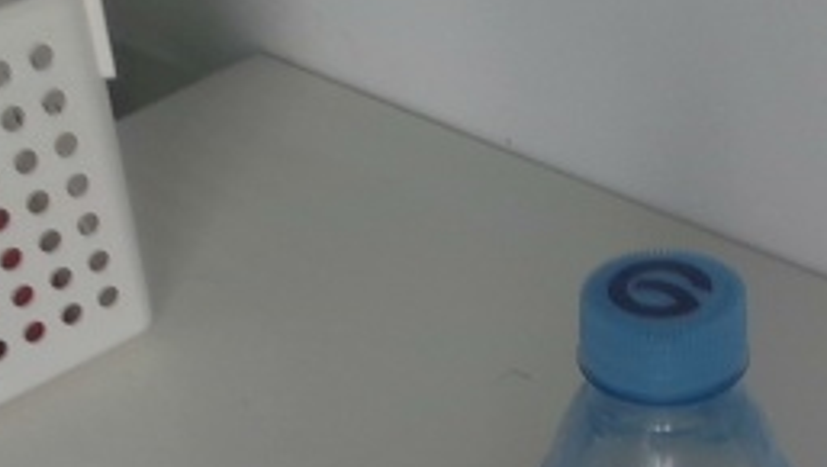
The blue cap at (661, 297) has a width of 3.1 centimeters.
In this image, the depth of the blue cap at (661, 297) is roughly 28.0 centimeters.
